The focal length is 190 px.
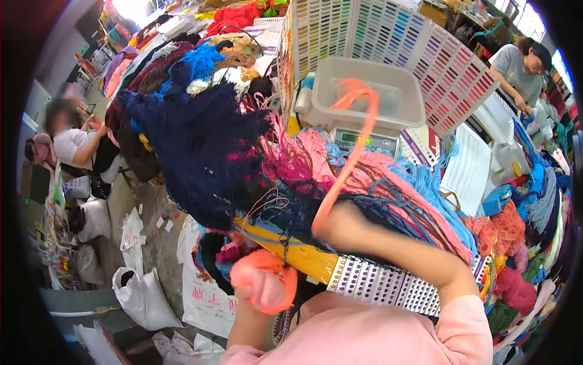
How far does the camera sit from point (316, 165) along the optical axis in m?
0.444

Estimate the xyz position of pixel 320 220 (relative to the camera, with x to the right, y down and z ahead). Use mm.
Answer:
(34, 79, 343)

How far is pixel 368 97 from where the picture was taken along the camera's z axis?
45.5cm

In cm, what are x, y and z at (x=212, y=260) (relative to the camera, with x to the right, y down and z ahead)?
(-42.6, 38.6, 75.0)

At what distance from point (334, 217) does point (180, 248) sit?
1188mm

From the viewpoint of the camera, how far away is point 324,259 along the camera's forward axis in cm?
42.9

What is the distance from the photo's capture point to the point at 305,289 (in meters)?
0.466

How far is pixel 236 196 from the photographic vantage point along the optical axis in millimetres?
427

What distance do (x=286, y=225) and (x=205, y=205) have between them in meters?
0.204

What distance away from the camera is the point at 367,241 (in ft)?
0.989

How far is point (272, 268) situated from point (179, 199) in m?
0.274

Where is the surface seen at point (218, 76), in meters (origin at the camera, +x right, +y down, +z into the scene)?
(-0.208, -0.252, 0.379)

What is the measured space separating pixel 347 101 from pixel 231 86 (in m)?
0.299

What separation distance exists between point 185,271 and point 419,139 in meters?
1.437

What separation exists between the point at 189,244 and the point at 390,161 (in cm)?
123.0

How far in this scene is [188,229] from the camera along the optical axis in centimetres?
104.8

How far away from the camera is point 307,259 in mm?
435

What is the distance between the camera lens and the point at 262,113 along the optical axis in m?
0.425
